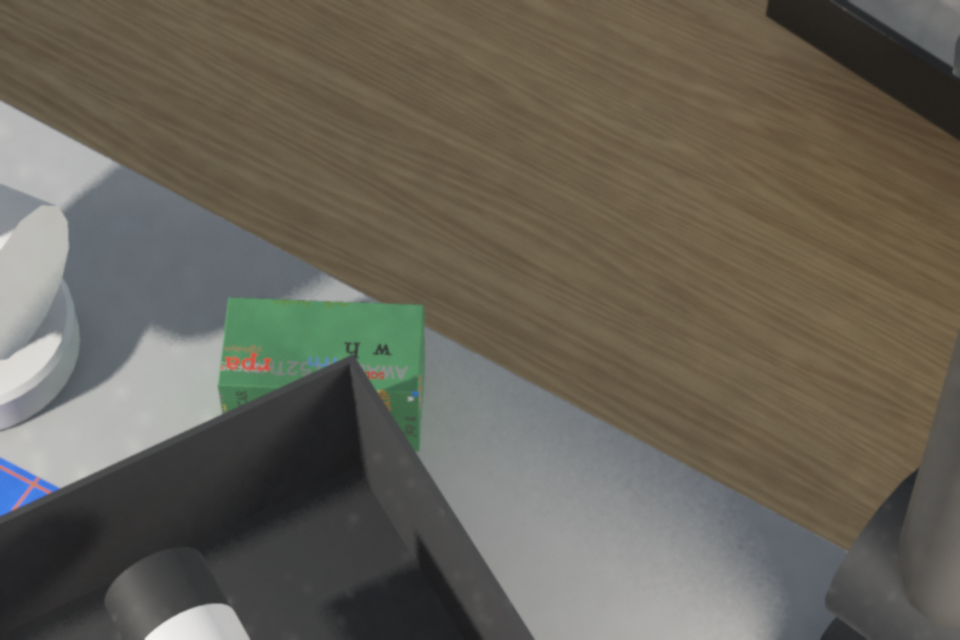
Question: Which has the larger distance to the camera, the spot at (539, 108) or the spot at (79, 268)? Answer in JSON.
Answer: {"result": "spot at (539, 108)"}

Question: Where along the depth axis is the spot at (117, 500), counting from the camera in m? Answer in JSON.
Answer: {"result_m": 1.31}

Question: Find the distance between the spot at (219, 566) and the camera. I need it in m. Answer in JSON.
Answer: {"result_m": 1.38}

